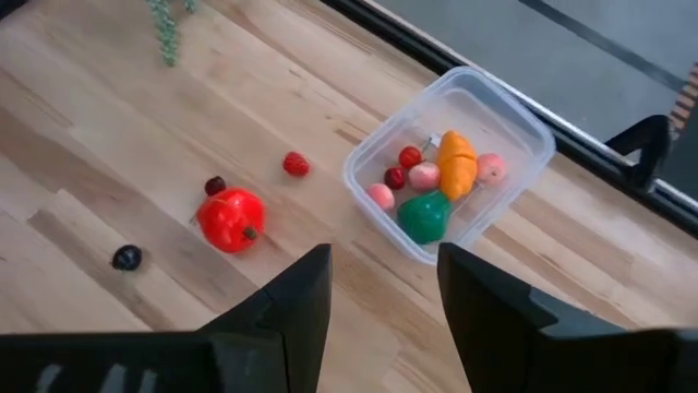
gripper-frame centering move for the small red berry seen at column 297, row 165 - left 7cm and down 4cm
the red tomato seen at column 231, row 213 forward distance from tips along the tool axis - 19cm
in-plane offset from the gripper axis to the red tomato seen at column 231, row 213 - left 12cm and down 7cm
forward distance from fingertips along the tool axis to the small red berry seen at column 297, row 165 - 26cm
